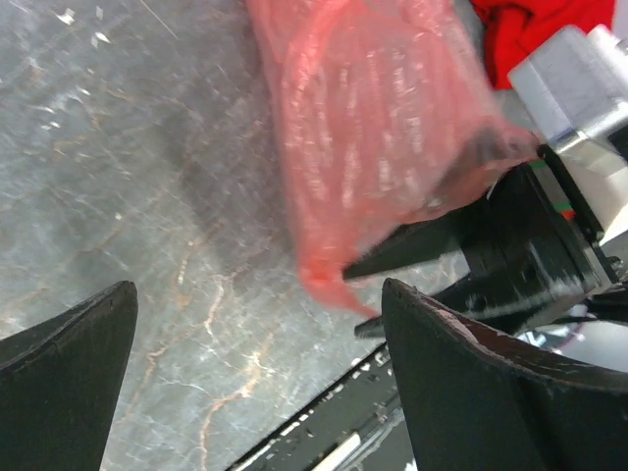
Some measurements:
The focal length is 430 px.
How much does the wrist need to advance for the fingertips to be even with the trash bag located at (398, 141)?
=> 9 cm.
Determine whether the trash bag is positioned to the right of the gripper in the frame.
=> Yes.
